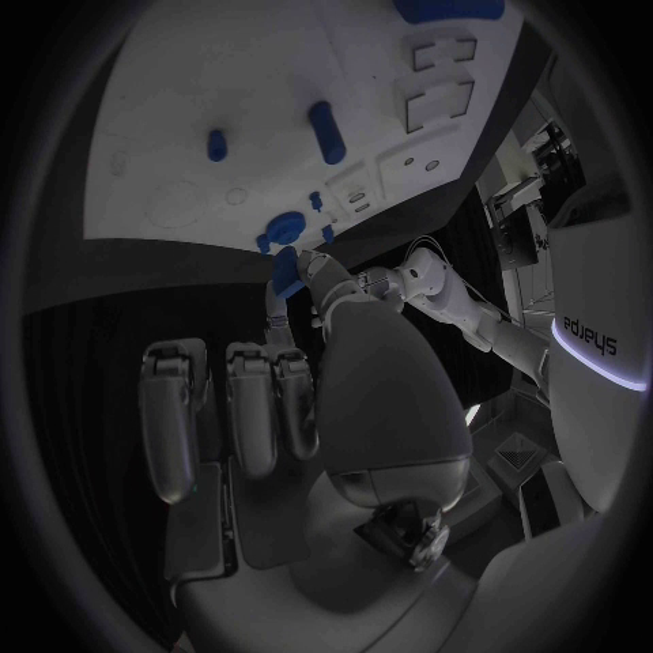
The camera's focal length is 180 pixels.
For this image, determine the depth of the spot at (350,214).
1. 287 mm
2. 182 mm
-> 1
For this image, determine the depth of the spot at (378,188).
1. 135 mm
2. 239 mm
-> 2
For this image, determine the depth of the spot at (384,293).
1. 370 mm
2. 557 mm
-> 1
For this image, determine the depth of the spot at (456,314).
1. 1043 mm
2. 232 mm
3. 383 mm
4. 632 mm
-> 3
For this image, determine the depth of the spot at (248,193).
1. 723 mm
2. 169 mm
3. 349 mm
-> 2
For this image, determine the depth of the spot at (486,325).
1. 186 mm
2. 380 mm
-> 2
